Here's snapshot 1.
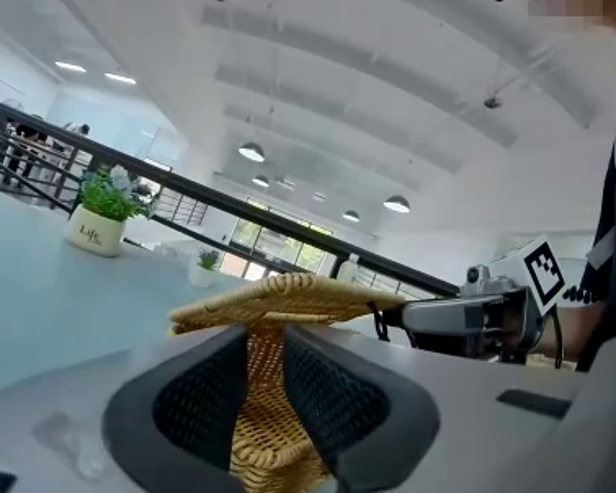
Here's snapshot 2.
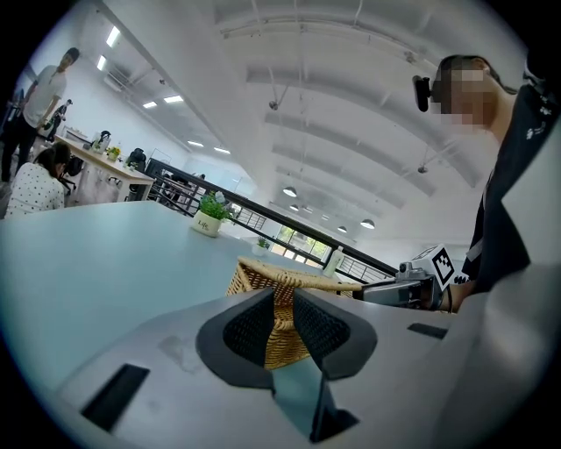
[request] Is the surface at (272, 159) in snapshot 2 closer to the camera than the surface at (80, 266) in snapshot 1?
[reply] No
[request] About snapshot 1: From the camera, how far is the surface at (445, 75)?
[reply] 2.71 meters
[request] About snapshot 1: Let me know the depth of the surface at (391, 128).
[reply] 4.16 meters
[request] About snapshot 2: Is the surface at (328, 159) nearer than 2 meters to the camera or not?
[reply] No
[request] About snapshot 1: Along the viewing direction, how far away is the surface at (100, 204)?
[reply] 0.38 meters
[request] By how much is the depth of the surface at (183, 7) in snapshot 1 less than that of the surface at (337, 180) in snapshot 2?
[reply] 2.26 meters
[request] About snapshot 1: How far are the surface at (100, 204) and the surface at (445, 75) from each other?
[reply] 3.92 meters
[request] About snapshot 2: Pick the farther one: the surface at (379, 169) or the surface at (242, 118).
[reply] The surface at (379, 169)
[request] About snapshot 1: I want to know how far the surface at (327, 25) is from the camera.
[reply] 2.47 meters
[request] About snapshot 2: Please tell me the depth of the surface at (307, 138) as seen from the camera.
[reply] 3.48 meters
